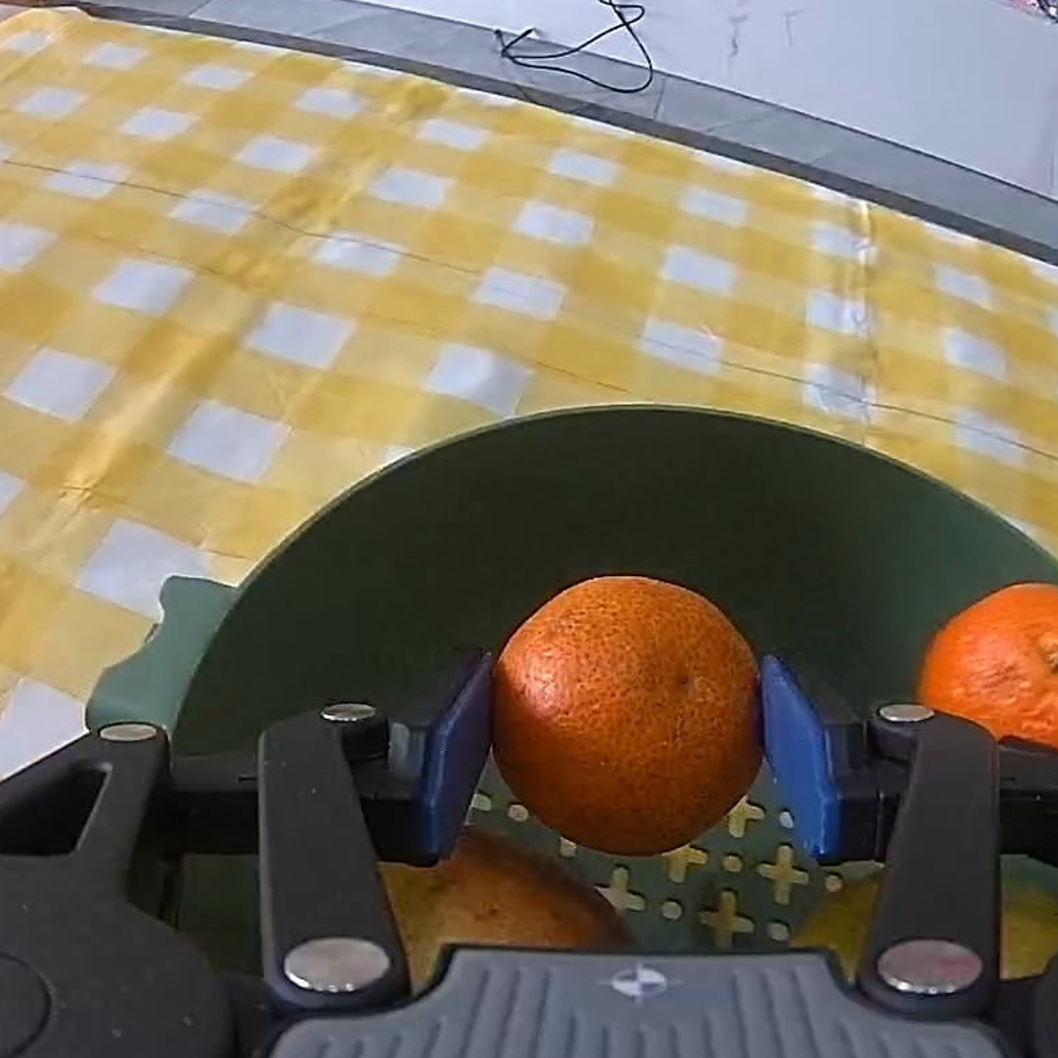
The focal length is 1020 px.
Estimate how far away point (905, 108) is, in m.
1.605
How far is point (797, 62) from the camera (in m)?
1.581
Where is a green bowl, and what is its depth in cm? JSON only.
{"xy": [831, 551], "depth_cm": 23.4}
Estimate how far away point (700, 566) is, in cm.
23.7
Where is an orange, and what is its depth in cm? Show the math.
Pixel: (628, 685)
Endpoints: (626, 577), (626, 854)
Apparent span = 854 - 577 = 277 px
Actual span: about 3.9 cm
Distance from the camera = focal length * actual span / apparent span = 1020 * 3.9 / 277 = 14.4 cm
